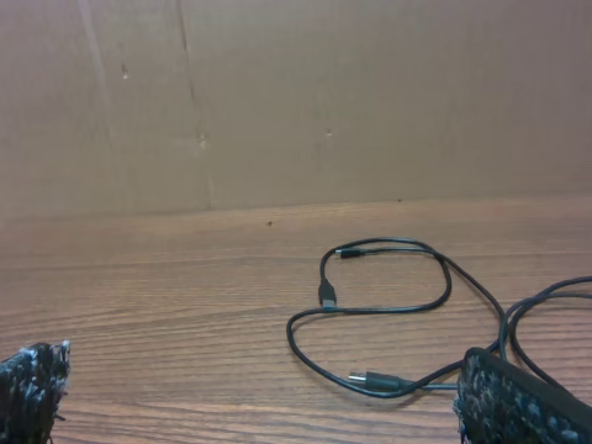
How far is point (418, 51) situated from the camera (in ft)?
1.771

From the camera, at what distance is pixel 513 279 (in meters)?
0.430

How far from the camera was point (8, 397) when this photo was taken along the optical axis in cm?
6.9

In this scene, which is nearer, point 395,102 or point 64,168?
point 395,102

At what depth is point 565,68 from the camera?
0.542m

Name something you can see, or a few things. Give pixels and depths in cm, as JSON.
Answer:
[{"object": "plug", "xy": [370, 381], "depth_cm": 31.3}, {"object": "brown cardboard wall", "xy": [244, 100], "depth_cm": 57.6}]

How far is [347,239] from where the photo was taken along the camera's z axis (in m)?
0.530

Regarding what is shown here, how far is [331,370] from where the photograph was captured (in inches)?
13.12

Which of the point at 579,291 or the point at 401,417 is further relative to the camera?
the point at 579,291

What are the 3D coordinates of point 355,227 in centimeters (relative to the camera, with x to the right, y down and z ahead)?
(8.1, 0.8, 55.8)

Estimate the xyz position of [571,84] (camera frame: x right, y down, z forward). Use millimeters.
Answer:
(362, -182, 551)

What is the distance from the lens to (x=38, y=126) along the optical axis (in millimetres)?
605

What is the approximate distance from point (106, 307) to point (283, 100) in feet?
1.183

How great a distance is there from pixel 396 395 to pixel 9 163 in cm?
68.5

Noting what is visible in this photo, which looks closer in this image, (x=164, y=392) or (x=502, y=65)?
(x=164, y=392)

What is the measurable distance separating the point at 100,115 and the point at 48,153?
120mm

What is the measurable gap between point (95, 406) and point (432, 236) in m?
0.417

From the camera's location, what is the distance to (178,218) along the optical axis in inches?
24.70
